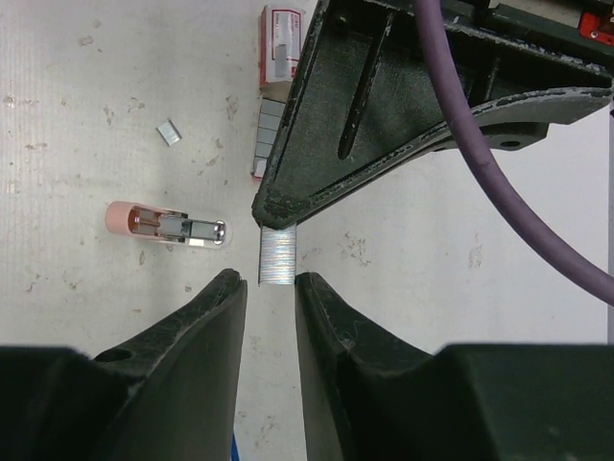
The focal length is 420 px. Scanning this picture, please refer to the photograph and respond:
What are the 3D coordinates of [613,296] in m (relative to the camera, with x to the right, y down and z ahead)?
(0.090, 0.019, 0.129)

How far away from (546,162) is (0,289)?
0.555 meters

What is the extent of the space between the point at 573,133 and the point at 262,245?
511 millimetres

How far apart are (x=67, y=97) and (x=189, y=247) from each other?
0.487 feet

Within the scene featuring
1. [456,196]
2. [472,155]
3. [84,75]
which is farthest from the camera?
[456,196]

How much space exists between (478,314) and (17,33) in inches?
19.26

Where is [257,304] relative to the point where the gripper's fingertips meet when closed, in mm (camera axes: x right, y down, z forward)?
(-29, 47, 212)

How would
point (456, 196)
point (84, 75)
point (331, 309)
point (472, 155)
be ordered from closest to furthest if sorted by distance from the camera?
point (331, 309) < point (472, 155) < point (84, 75) < point (456, 196)

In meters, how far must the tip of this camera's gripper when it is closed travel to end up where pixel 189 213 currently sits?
0.210

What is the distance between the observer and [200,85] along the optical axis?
1.131 ft

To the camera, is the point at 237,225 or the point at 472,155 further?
the point at 237,225

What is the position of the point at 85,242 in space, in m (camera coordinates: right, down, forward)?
(-0.170, 0.009, 0.308)

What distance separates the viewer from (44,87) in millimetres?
298

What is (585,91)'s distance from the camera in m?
0.138

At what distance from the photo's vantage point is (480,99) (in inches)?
5.65

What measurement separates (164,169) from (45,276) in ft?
0.396

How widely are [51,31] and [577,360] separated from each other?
379 mm

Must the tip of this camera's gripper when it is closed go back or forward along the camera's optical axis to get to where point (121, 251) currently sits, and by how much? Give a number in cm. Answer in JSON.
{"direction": "forward", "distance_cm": 16.9}

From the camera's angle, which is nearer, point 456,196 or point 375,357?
point 375,357

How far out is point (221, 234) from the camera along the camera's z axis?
33.9 centimetres

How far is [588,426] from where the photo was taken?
3.2 cm

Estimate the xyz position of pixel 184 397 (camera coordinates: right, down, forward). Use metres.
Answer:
(-0.017, 0.023, 0.056)

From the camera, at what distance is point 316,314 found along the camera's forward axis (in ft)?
0.327

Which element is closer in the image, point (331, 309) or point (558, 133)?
point (331, 309)

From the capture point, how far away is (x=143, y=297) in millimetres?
324

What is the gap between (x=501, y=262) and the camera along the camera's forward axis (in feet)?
1.537

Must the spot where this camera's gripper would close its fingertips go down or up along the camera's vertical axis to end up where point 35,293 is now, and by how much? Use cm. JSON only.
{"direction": "down", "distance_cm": 2.9}
